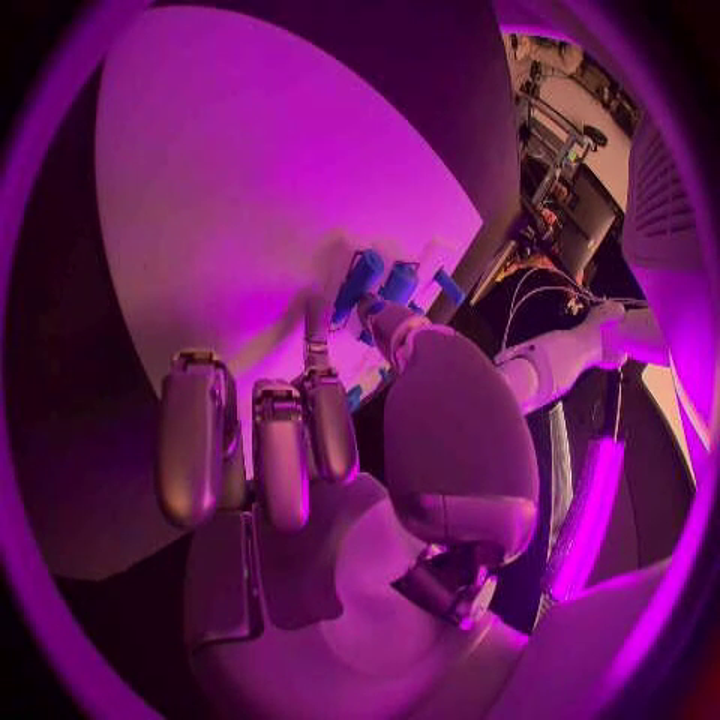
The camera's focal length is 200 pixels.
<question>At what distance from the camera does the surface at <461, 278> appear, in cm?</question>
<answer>37.7 cm</answer>
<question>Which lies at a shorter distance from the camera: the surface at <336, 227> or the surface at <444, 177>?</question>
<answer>The surface at <336, 227></answer>
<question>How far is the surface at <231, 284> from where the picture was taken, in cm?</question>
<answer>8.1 cm</answer>
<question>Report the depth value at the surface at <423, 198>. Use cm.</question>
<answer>13.2 cm</answer>
